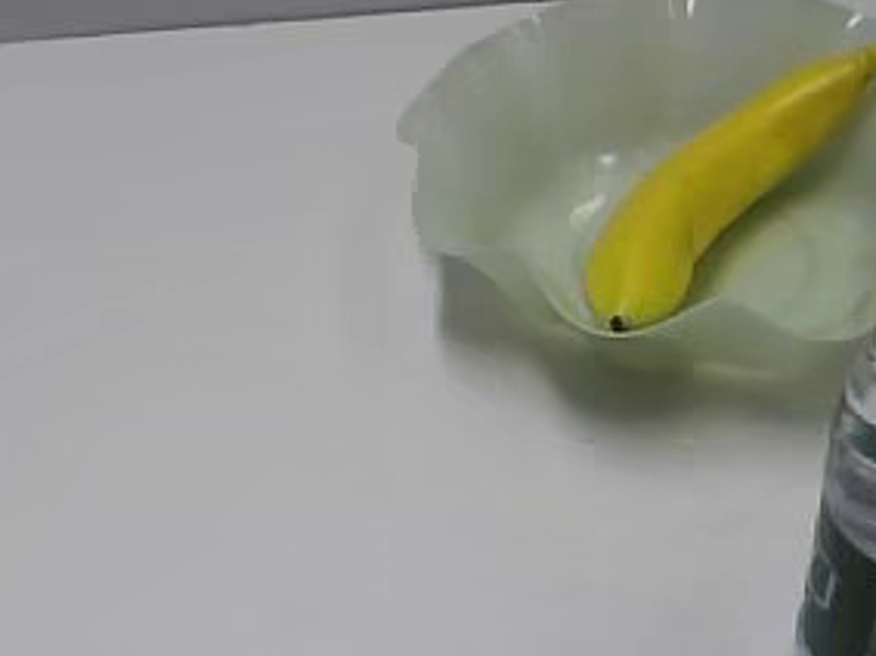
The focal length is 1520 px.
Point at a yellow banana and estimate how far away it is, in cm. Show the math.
Position in the image: (744, 165)
Endpoints: (705, 127), (773, 190)
Apparent span = sqrt((773 - 705)^2 + (190 - 127)^2) = 93 px
True span: about 3.4 cm
Distance from the camera = focal length * true span / apparent span = 1520 * 3.4 / 93 = 55.6 cm
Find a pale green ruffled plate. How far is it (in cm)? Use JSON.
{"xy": [481, 190], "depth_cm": 57.1}
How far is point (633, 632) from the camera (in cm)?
45.2
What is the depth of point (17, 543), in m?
0.481
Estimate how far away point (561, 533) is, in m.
0.479
